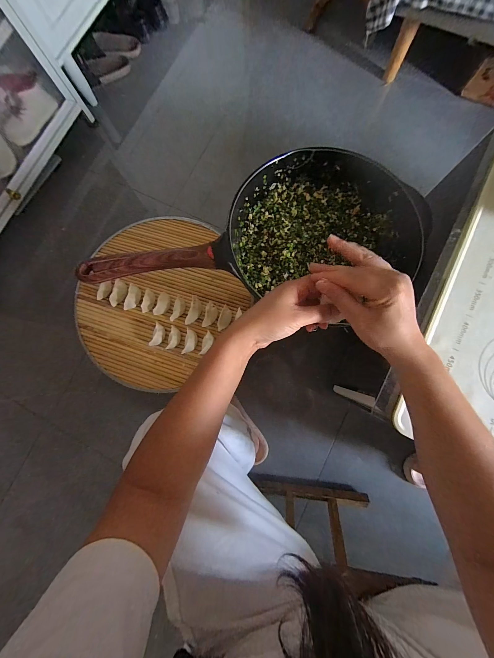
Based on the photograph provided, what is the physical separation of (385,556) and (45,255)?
3.679 ft

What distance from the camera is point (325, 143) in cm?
69.9

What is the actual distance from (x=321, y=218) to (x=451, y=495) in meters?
0.405

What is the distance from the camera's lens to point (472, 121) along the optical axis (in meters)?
0.639

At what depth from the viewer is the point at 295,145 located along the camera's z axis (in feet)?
2.333

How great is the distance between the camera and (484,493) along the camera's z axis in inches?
7.89

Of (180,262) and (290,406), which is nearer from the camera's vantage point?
(180,262)

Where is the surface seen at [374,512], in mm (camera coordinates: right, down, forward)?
(295, 426, 553)

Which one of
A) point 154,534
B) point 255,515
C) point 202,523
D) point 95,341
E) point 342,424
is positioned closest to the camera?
point 154,534

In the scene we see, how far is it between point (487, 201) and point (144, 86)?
95.1 cm

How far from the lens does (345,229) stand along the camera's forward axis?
1.464 ft

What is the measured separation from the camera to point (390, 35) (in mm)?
602

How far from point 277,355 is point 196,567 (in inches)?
18.47

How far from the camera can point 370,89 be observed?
0.696 meters

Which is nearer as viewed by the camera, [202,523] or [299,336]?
[202,523]

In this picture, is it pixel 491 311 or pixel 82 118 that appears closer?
pixel 491 311

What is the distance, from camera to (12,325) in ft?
2.001

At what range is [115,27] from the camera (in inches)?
24.44

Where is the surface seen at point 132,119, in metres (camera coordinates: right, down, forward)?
(-0.361, -0.663, 0.754)

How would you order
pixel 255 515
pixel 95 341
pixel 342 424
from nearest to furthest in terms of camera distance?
pixel 255 515, pixel 95 341, pixel 342 424

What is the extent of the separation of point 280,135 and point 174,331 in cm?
65.8

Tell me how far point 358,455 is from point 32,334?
3.015ft

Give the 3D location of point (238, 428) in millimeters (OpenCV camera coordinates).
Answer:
(-18, 207, 495)
